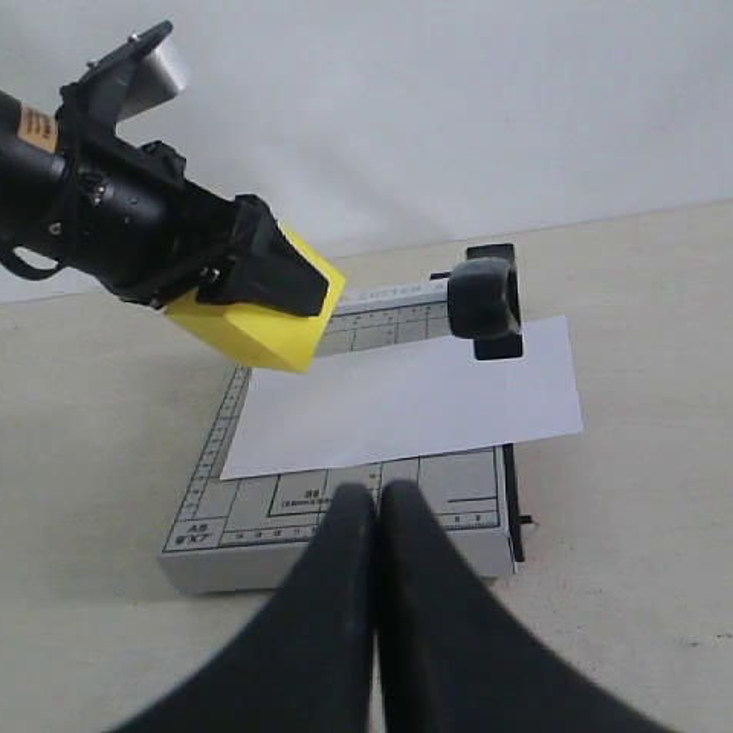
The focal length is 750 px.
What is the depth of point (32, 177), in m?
0.321
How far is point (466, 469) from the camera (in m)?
0.389
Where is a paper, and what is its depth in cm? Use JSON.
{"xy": [420, 397], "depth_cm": 44.8}
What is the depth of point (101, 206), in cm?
33.9
